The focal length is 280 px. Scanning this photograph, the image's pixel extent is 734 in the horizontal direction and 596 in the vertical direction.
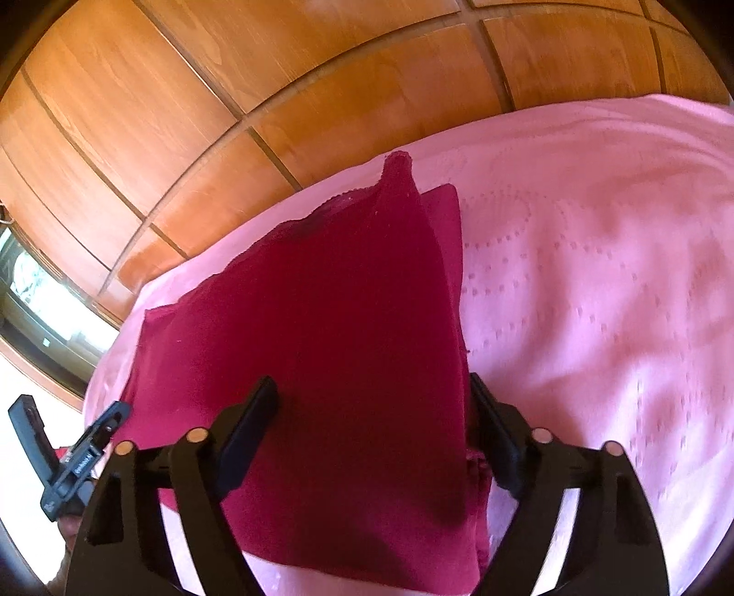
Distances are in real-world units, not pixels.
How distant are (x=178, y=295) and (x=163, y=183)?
9.96 inches

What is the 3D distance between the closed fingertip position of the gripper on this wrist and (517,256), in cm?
10.4

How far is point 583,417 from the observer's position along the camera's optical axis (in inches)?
3.12

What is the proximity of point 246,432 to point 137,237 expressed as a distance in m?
0.791

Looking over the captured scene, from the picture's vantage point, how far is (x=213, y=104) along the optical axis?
0.330 m

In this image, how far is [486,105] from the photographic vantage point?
0.319 metres

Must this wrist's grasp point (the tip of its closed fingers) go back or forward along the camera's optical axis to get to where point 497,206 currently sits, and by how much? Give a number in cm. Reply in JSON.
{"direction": "forward", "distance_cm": 4.3}

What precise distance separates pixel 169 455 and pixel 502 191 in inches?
9.46

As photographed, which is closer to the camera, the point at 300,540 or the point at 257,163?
the point at 300,540

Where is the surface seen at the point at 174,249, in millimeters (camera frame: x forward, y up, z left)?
(610, 151, 497)

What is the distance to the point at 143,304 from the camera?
64.5 cm

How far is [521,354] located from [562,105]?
1.313 ft

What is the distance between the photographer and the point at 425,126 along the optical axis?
365 mm

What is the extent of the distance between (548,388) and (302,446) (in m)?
0.101

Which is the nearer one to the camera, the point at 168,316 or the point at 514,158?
the point at 514,158

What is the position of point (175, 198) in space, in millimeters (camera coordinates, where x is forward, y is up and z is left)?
(485, 236, 410)

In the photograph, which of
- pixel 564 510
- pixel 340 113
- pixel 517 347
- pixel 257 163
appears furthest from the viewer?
pixel 257 163

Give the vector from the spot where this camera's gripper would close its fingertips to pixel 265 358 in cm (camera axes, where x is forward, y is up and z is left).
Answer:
(0.9, 1.0, 5.2)

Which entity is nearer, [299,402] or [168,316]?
[299,402]

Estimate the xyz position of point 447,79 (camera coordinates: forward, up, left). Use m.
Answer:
(0.296, 0.327, -0.119)

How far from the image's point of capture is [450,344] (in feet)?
0.315

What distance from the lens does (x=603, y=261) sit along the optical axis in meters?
0.106

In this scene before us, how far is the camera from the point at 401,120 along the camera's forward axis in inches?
14.21

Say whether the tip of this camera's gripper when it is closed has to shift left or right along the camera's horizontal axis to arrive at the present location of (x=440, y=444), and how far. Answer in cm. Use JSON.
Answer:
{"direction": "right", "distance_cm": 2.2}

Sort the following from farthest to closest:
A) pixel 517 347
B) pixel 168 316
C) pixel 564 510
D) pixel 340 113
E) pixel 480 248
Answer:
pixel 340 113, pixel 168 316, pixel 480 248, pixel 517 347, pixel 564 510

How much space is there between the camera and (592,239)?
0.380 feet

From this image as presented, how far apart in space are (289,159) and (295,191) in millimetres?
67
